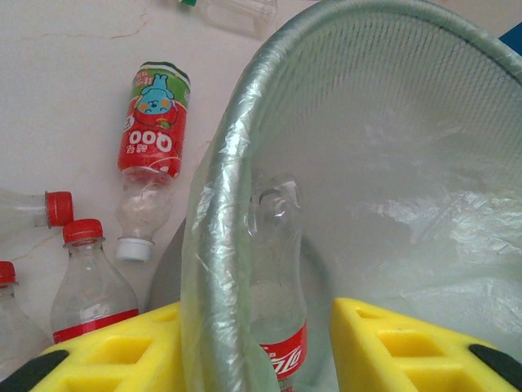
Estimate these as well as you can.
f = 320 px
Estimate the red-labelled bottle at pixel (149, 159)'s real width, not how big it looks in the image. Give it in metres. Round it.
=> 0.06 m
What depth does the camera see the red-labelled bottle at pixel (149, 159) at (metres)? Round it.
=> 0.30 m
Tell me the distance between the red-labelled bottle at pixel (149, 159) and the red-capped bottle at pixel (22, 211). Give it in metres. Round it.
=> 0.11 m
